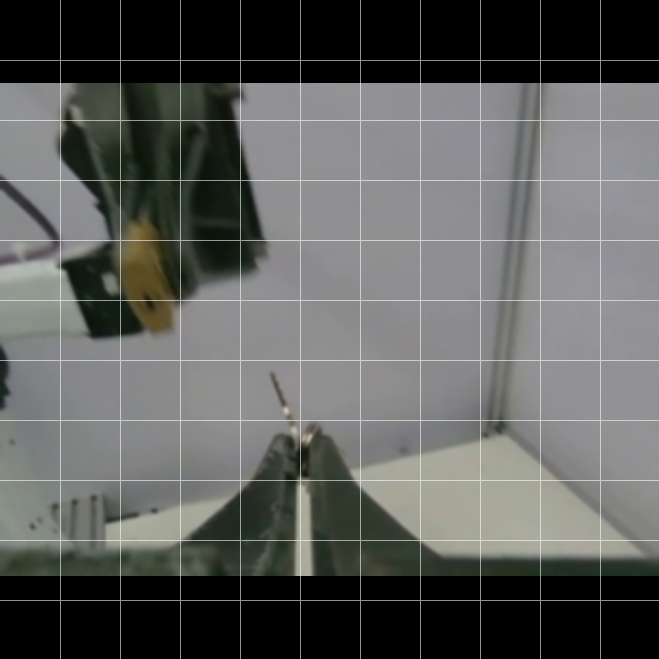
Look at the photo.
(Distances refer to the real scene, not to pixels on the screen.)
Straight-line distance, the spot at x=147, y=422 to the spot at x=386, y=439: 43.3 cm.
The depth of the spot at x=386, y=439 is 108.6 cm.
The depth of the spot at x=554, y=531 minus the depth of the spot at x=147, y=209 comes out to 59.6 cm.
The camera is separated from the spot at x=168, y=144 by 24.4 cm.
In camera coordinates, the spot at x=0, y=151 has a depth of 71.7 cm.
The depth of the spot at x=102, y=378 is 86.3 cm.
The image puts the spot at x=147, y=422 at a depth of 91.4 cm.
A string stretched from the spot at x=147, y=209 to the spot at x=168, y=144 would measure 3.1 cm.
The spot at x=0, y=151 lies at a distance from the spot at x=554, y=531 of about 88.9 cm.
